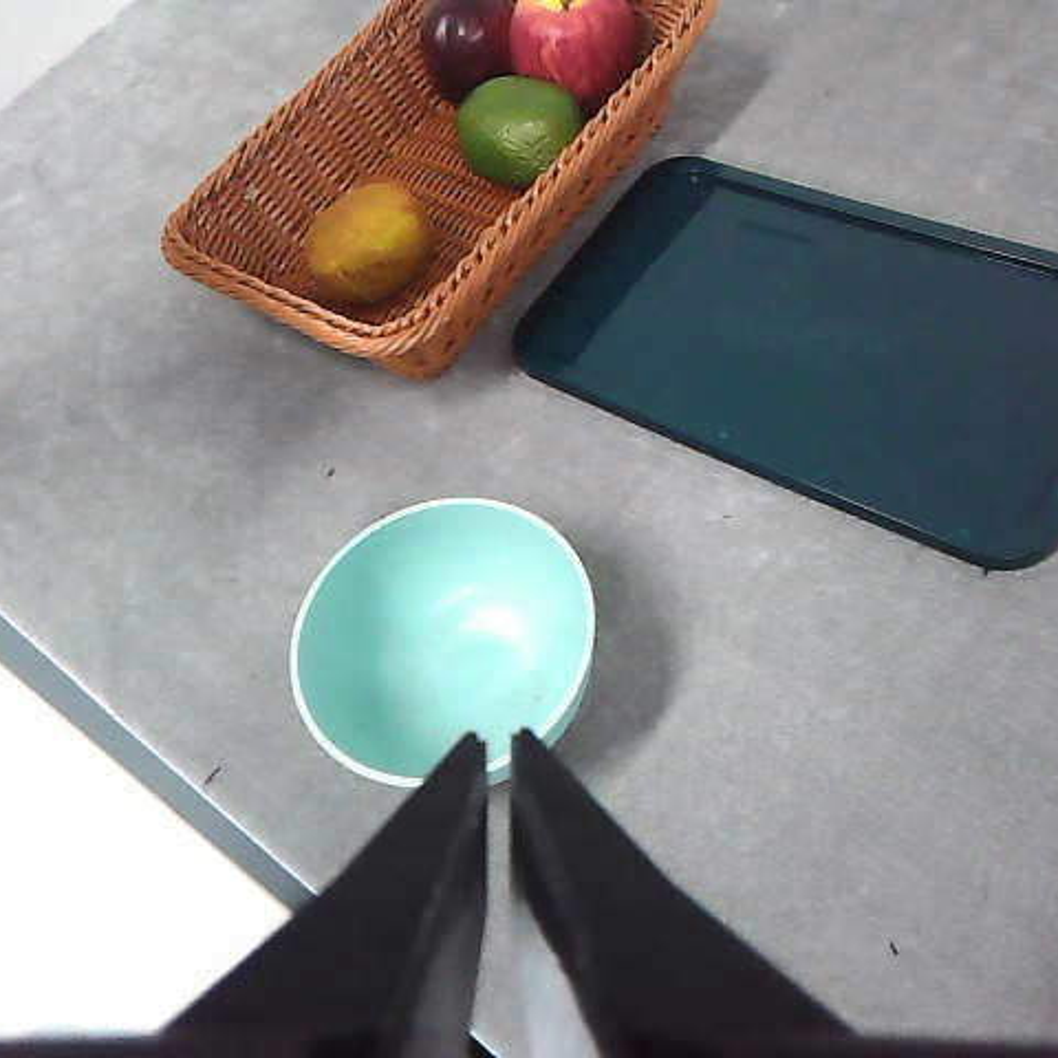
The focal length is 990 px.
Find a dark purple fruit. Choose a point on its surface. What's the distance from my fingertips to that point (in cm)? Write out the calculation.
Where the fingertips would meet: at (501, 764), depth ≈ 12.3 cm
Dark purple fruit: at (466, 38), depth ≈ 55.5 cm
Forward = object depth - fingertip depth = 55.5 - 12.3 = 43.2 cm
Right of the fingertips ≈ -1.6 cm
Down from the fingertips ≈ -30.1 cm
Straight-line distance = sqrt(forward^2 + right^2 + down^2) = sqrt(43.2^2 + (-1.6)^2 + (-30.1)^2) = 52.7 cm
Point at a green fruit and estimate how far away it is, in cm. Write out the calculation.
Location: (516, 126)
Edges: (472, 167), (555, 85)
Span in the image = sqrt((555 - 472)^2 + (167 - 85)^2) = 117 px
True span ≈ 6.0 cm
Distance from the camera = focal length * true span / span in the image = 990 * 6.0 / 117 = 50.8 cm
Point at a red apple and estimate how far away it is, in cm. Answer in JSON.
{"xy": [578, 42], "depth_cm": 52.5}
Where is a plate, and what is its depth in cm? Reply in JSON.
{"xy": [851, 351], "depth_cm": 45.9}
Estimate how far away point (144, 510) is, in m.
0.517
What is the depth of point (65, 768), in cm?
44.8
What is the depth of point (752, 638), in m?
0.403
